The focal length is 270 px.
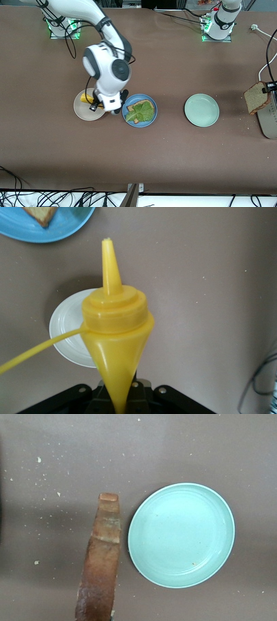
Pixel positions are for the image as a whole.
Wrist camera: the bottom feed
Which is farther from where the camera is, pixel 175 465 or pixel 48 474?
pixel 175 465

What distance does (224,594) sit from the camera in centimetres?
55.6

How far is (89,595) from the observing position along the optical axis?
0.435 ft

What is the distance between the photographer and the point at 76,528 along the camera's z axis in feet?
1.547

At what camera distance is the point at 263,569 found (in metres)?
0.560

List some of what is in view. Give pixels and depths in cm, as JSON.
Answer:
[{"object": "slice", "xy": [100, 562], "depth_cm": 13.9}]

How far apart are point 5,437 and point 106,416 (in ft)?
0.558

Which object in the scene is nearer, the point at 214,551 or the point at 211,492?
the point at 211,492

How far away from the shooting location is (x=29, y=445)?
429 millimetres

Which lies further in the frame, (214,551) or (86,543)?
(214,551)

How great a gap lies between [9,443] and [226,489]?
39.0cm

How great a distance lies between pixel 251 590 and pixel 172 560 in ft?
0.623

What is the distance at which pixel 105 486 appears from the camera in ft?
1.531

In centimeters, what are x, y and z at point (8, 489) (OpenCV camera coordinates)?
(-22.3, -4.8, 43.6)

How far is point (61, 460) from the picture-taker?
0.444 metres

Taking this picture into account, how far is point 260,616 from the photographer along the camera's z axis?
583 millimetres

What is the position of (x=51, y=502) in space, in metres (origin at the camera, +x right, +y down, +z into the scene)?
(-0.153, -0.027, 0.454)

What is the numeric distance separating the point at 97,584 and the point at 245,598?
513 millimetres
